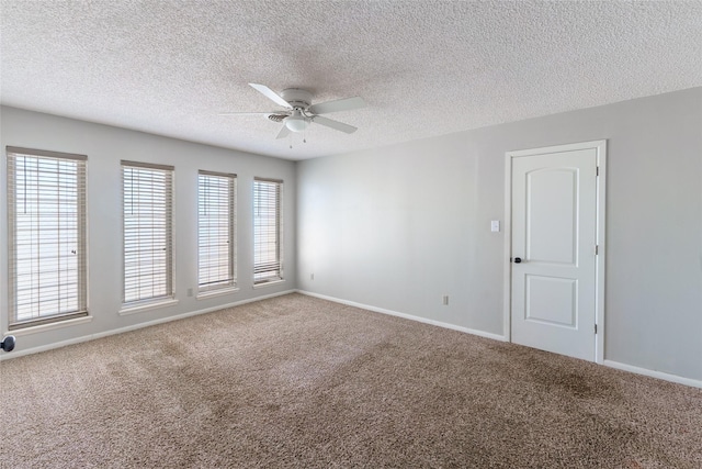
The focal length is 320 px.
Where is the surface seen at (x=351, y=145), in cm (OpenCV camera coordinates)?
(1, -128, 456)

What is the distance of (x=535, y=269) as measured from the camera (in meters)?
3.39

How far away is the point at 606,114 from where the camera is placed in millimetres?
2953

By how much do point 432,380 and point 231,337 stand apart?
2.29 meters

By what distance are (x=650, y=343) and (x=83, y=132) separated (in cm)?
601

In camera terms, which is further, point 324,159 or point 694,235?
point 324,159

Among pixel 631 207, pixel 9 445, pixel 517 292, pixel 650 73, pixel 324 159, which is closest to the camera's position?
pixel 9 445

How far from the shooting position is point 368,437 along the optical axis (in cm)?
199

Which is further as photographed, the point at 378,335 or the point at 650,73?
the point at 378,335

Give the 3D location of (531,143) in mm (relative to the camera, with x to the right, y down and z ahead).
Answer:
(1926, -972, 3369)

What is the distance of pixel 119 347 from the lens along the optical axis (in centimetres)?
337

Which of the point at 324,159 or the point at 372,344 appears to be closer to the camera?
the point at 372,344

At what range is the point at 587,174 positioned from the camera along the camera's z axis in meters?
3.06

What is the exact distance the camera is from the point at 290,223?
5.80 meters

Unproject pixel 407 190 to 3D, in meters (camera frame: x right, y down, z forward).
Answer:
(0.78, -0.61, 4.38)

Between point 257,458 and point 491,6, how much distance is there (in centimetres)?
276

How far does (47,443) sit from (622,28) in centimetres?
417

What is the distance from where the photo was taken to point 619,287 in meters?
2.93

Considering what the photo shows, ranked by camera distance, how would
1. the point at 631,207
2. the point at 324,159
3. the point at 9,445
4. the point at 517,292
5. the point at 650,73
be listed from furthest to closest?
the point at 324,159, the point at 517,292, the point at 631,207, the point at 650,73, the point at 9,445

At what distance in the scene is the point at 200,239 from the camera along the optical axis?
15.0 feet

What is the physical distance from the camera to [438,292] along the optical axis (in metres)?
4.13

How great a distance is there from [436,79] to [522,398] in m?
2.53

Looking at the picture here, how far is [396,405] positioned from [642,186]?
2.86 metres
